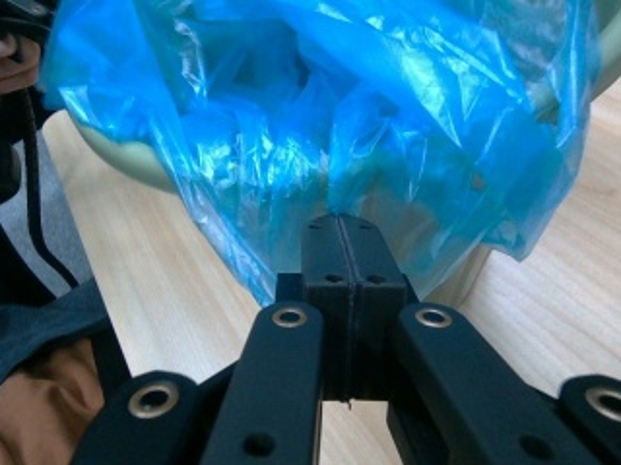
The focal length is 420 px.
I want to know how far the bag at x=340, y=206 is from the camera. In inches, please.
Relative to the camera, the bag at x=340, y=206 sits at a depth of 4.5 in.
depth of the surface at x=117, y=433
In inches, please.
The distance between the lens and the surface at x=117, y=433 is 2.0 in.
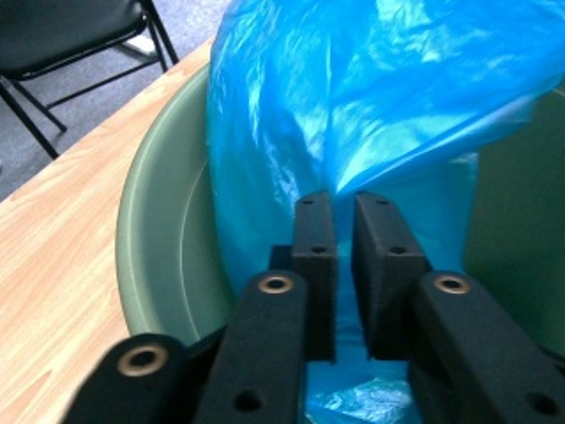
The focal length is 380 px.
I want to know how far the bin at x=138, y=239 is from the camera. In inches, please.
Relative to the camera, the bin at x=138, y=239 sits at a depth of 4.9 in.
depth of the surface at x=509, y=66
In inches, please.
The distance between the lens and the surface at x=509, y=66 is 4.4 in.
